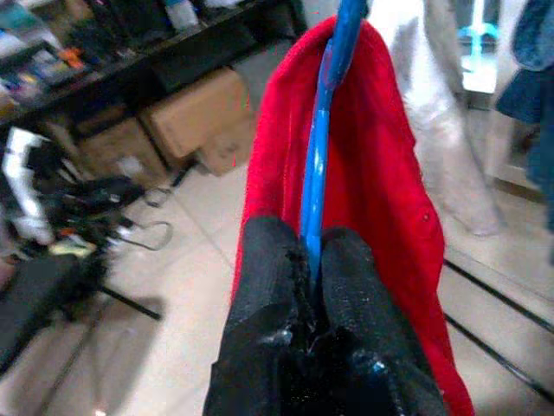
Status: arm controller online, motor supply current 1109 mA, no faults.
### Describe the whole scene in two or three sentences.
A black gripper is in front of a blue bar with red fabric draped around it, in a cluttered indoor room with a pale tiled floor. Cardboard boxes sit under a dark table in the background, with cables and black equipment on the left. Light-coloured and blue fabrics hang on the right.

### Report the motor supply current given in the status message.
1109 mA

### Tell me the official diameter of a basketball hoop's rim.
18 inches (about 46 cm)

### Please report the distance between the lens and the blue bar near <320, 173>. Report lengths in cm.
About 9.5 centimeters

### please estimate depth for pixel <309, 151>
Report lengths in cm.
About 9.8 centimeters

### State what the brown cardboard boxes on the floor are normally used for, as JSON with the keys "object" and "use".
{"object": "cardboard box", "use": "storing or shipping goods"}

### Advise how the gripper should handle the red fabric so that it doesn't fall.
Keep it hanging evenly and move slowly.

